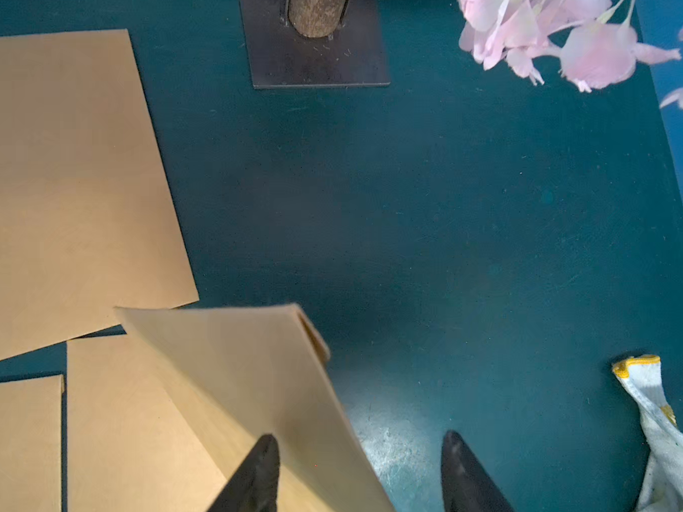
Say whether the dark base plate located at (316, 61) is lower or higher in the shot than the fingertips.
higher
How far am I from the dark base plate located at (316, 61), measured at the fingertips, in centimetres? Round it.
34
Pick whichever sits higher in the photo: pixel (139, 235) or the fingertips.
pixel (139, 235)
